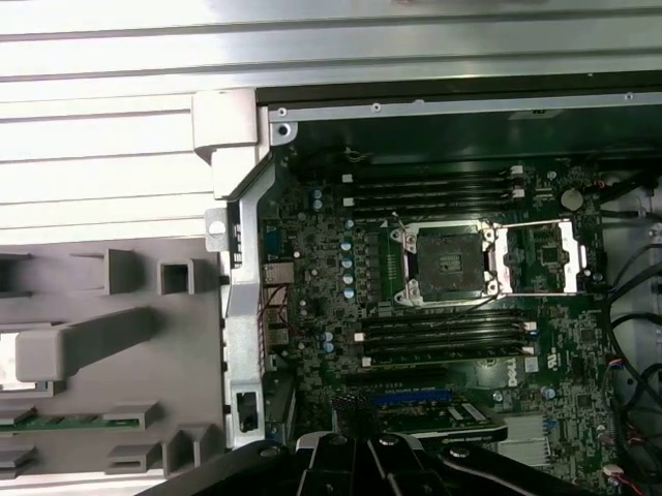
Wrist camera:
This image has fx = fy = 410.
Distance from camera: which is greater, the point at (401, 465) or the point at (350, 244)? the point at (350, 244)
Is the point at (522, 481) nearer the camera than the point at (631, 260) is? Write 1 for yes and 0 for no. 1
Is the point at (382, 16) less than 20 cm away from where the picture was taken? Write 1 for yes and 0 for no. 0
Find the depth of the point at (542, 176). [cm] 37.0 cm
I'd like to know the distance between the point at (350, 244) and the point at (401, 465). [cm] 26.4 cm
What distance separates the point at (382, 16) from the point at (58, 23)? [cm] 30.7 cm
